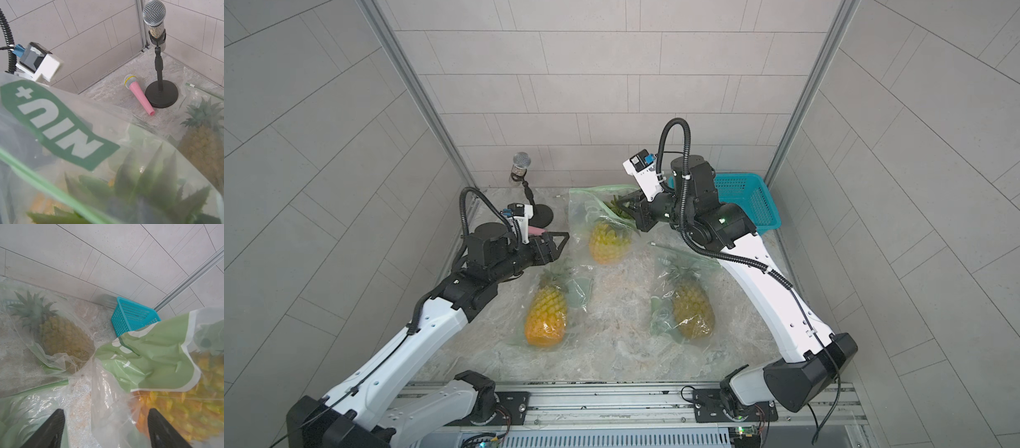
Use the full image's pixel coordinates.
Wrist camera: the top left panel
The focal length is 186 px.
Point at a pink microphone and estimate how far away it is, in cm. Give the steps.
Position in the image: (138, 94)
Edges: (127, 75), (148, 114)
Apparent span = sqrt((148 - 127)^2 + (114 - 75)^2) = 44 px
Physical span: about 15.6 cm
Distance = focal length * physical span / apparent span = 186 * 15.6 / 44 = 65.9 cm
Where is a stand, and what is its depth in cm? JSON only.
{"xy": [159, 64], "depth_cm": 55.6}
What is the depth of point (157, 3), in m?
0.406
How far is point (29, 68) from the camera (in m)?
0.267
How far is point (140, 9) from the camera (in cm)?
79.1
